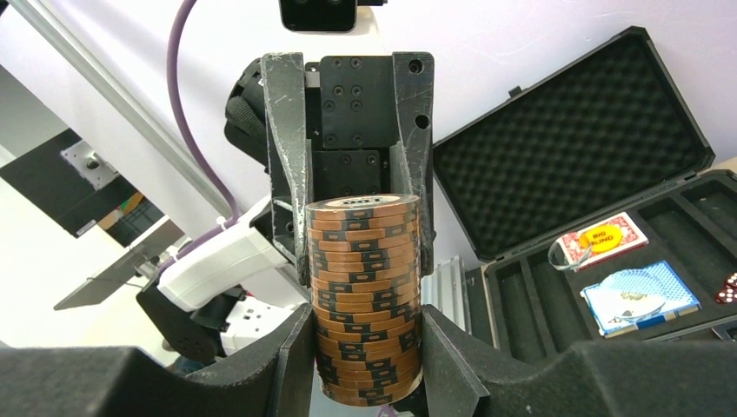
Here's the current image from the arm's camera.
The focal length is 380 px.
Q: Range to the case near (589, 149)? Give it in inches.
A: 20.9 in.
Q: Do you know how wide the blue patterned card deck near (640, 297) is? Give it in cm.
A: 6.4 cm.
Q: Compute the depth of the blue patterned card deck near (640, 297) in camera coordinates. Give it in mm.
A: 392 mm.
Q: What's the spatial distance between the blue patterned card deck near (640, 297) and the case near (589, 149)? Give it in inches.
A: 9.0 in.
